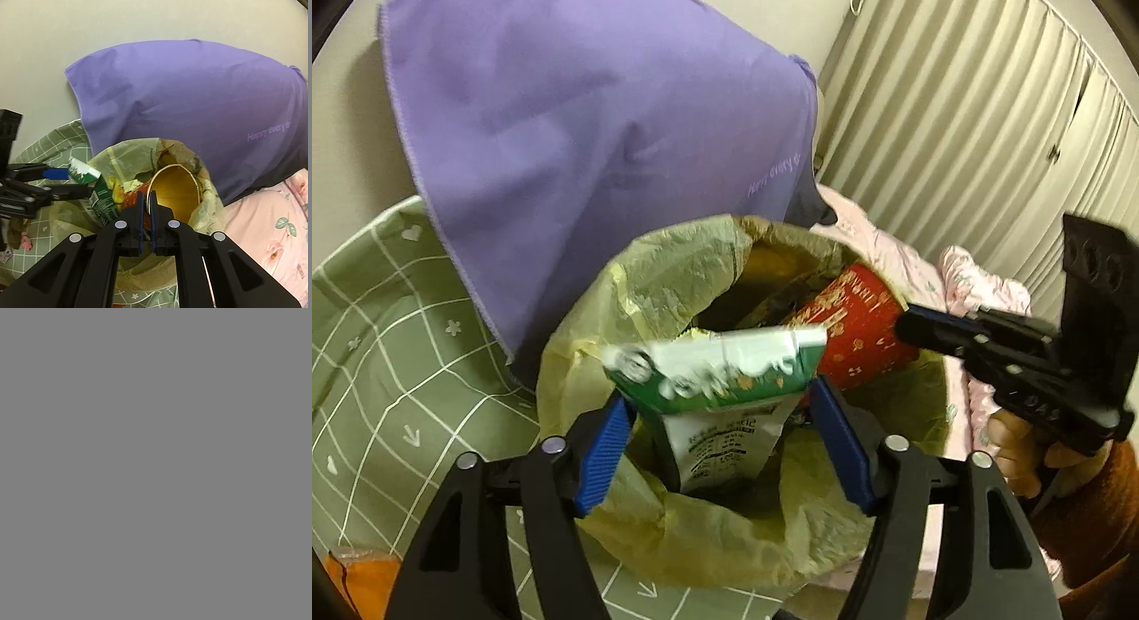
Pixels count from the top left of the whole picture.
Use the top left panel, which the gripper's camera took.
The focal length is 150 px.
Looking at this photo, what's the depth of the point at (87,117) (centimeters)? 30.3
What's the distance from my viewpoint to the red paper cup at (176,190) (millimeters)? 149
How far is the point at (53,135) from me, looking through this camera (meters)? 0.333
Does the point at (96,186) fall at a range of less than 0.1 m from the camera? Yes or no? No.
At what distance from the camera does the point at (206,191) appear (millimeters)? 134
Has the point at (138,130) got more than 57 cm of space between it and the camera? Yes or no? No.
